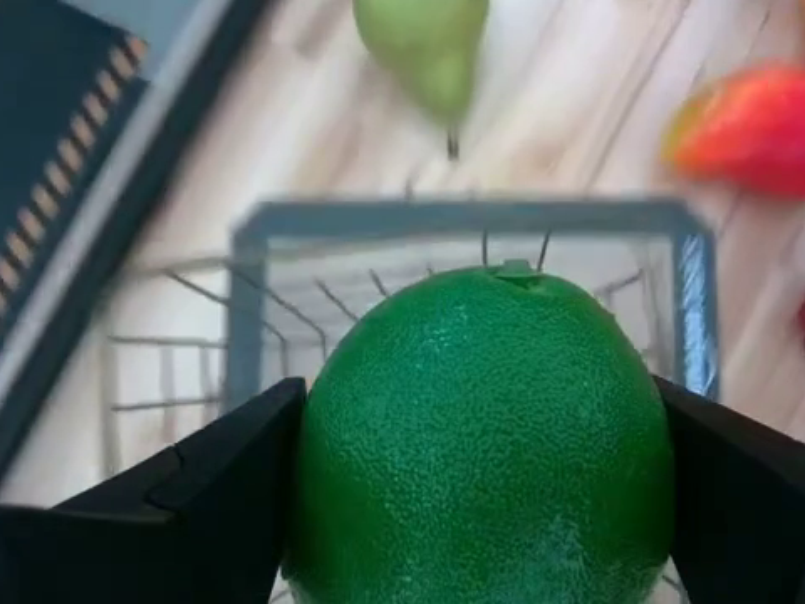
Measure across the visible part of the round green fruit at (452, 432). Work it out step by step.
Physical span ≈ 5.8 cm
Edge pixels: (301, 432), (668, 432)
Apparent span = 668 − 301 = 367 px
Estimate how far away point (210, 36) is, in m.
0.352
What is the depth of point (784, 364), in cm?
30.1
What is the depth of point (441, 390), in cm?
7.7
